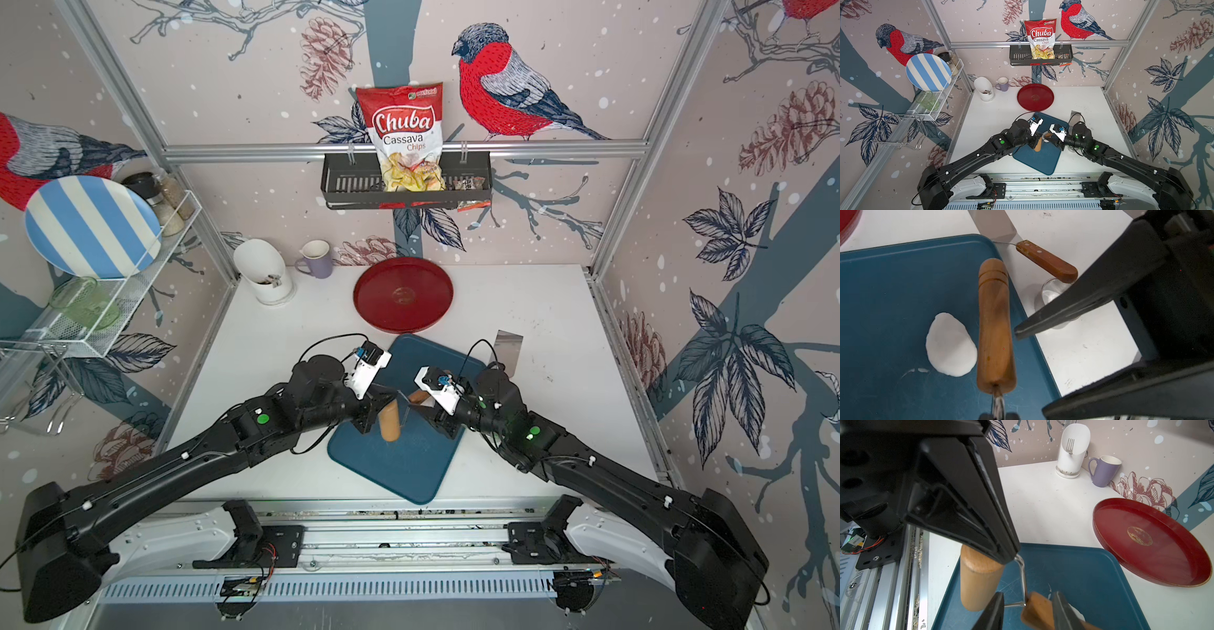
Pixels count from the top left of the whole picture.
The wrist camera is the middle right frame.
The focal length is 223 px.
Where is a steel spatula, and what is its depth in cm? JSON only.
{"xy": [989, 212], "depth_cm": 43.1}
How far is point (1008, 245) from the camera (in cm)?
40.4
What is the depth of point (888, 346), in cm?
27.6
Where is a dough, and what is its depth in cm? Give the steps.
Location: (951, 348)
Edges: (933, 320), (964, 374)
Size in the image = √((964 − 933)² + (374 − 320)²) = 62 px
True size ≈ 7.6 cm
Distance from the camera = focal length × true size / size in the image = 223 × 7.6 / 62 = 27.3 cm
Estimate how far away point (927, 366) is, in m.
0.275
